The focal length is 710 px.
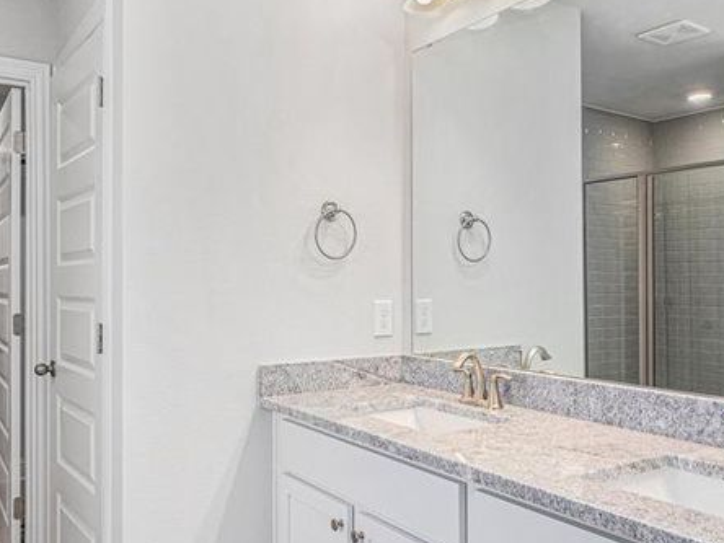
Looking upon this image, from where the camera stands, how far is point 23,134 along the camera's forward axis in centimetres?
264

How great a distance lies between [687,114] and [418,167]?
0.91 metres

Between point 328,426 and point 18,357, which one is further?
point 18,357

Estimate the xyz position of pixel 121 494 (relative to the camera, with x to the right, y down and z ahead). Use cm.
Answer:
(-66, 61, 191)

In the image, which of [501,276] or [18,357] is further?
[18,357]

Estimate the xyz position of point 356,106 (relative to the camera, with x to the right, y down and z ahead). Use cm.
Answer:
(-2, -54, 235)

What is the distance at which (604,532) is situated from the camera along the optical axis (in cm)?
115

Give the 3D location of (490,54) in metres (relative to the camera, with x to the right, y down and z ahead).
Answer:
(0.38, -0.66, 2.19)

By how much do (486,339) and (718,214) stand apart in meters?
0.76

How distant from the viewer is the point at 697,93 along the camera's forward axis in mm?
1694

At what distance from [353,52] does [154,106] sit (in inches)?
28.5

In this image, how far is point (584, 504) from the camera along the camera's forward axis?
1163mm

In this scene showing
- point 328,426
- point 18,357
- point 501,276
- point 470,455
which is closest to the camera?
point 470,455

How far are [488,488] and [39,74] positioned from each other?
2.27 meters

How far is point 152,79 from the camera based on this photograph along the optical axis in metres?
1.95

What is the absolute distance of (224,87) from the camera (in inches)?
81.7

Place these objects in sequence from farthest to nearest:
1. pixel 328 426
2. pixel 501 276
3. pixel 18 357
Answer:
pixel 18 357 → pixel 501 276 → pixel 328 426

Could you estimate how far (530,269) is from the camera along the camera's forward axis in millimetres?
2101

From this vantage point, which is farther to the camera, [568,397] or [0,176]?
[0,176]

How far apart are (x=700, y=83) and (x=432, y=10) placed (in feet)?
3.10

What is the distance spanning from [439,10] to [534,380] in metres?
1.23

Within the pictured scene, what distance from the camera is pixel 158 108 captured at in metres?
1.96

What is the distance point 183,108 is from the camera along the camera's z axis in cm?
200
